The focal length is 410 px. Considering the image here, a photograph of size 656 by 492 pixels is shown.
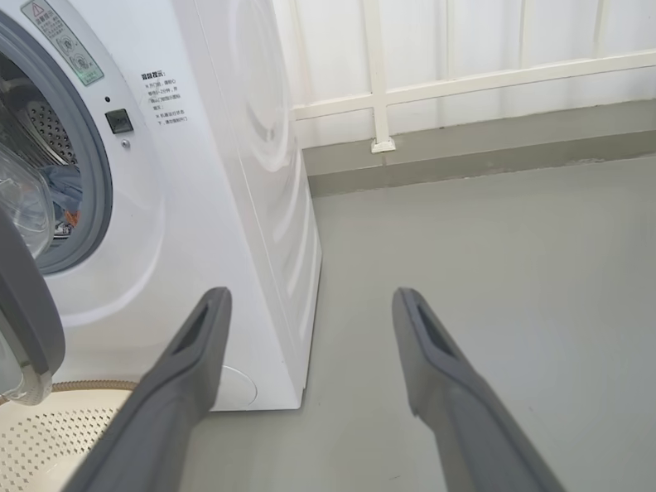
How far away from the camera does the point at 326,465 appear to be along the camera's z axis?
52.5cm

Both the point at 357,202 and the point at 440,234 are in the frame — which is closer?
the point at 440,234

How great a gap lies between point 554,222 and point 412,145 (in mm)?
460

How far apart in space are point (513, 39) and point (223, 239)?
1.016m

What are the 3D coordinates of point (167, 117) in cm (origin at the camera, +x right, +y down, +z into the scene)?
(-14.3, -11.5, 34.5)

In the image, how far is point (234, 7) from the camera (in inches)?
16.74

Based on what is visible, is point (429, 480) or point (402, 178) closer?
point (429, 480)

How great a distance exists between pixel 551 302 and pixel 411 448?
0.355 meters

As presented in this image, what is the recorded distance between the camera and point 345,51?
106.0 cm

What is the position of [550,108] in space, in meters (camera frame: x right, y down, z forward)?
(0.652, -0.407, 1.220)

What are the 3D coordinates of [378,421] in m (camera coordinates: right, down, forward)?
(0.066, 0.239, 0.567)

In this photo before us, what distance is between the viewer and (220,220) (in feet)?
1.319

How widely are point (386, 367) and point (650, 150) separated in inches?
37.24

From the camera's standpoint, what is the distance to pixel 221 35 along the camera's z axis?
38.8cm

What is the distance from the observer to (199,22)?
34.1 cm

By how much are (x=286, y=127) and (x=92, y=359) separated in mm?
438

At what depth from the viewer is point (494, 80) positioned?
1073 millimetres

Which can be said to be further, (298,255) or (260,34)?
(298,255)

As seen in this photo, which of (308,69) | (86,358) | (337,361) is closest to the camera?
(86,358)

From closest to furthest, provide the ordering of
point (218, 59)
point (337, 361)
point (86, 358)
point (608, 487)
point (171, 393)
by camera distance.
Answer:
point (171, 393), point (218, 59), point (608, 487), point (86, 358), point (337, 361)

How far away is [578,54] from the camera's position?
1.072 meters

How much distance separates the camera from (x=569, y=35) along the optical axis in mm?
1046

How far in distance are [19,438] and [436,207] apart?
936 mm
